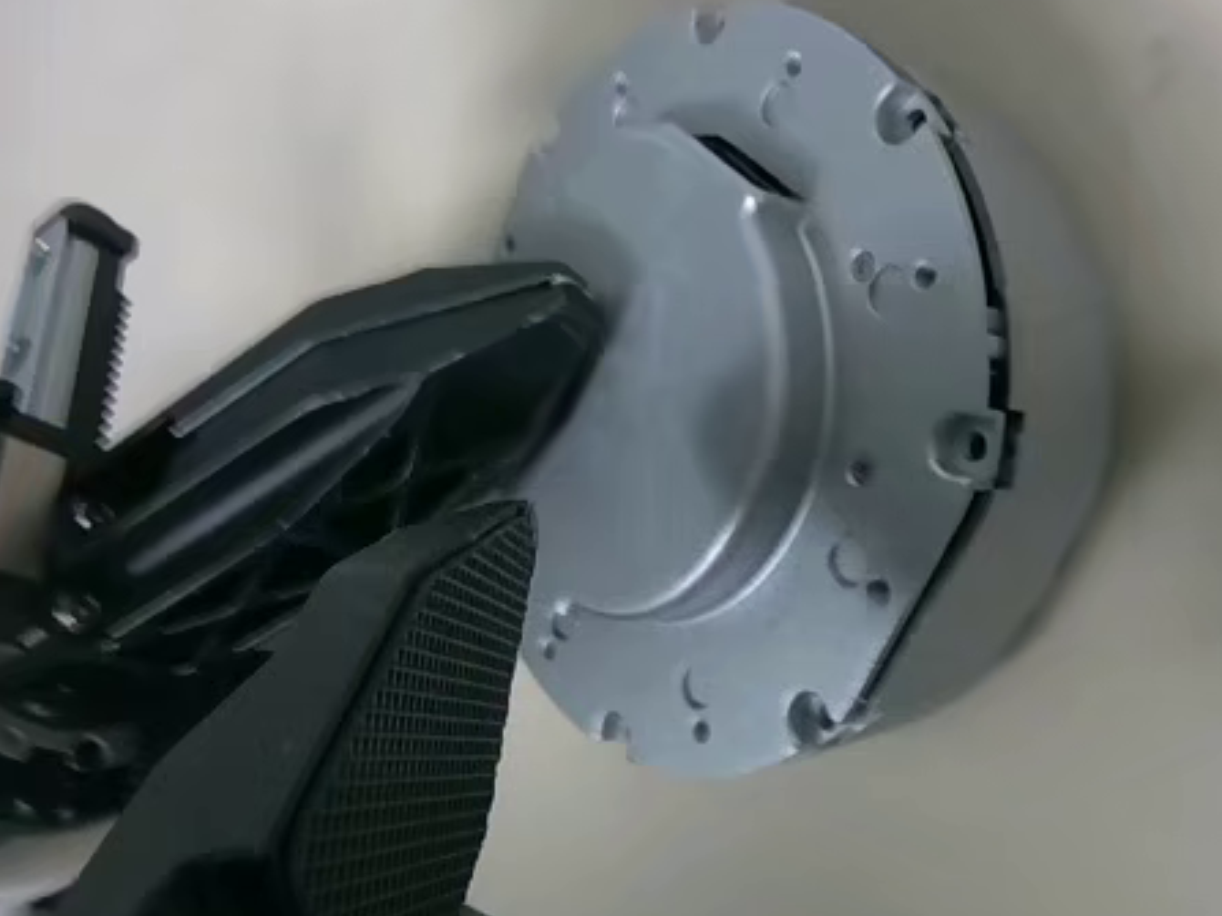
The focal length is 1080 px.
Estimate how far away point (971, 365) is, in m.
0.106
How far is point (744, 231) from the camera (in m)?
0.119
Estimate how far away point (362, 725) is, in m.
0.063
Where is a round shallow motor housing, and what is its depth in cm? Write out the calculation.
Location: (818, 482)
Edges: (794, 9), (829, 741)
Apparent size = √((829 − 794)² + (741 − 9)²) = 733 px
Real size ≈ 8.3 cm
Distance = focal length × real size / apparent size = 1080 × 8.3 / 733 = 12.2 cm
